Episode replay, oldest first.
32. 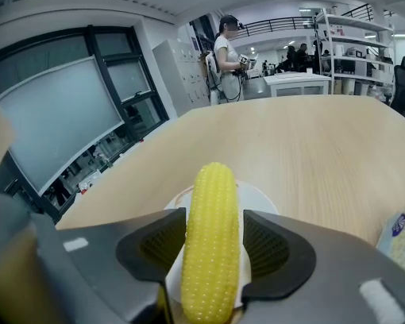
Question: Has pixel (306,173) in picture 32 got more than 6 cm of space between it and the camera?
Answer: yes

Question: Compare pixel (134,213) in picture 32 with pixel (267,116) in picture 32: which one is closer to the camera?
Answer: Going with pixel (134,213) in picture 32.

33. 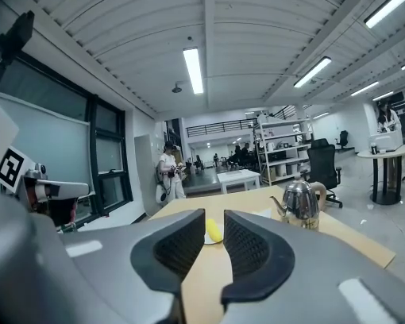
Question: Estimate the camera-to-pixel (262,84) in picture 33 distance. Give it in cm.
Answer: Estimated at 253.3 cm.

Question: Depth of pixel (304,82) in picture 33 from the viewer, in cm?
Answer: Close to 177.7 cm.

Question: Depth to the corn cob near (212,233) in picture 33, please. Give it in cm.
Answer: Depth: 46.6 cm.

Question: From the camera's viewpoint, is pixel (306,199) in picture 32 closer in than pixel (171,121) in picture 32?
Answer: yes

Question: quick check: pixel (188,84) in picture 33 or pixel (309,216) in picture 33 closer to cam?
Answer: Pixel (309,216) in picture 33 is nearer the lens.

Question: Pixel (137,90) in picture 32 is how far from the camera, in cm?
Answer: Close to 191.9 cm.

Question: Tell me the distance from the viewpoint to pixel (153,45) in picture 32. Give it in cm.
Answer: Around 162.1 cm.

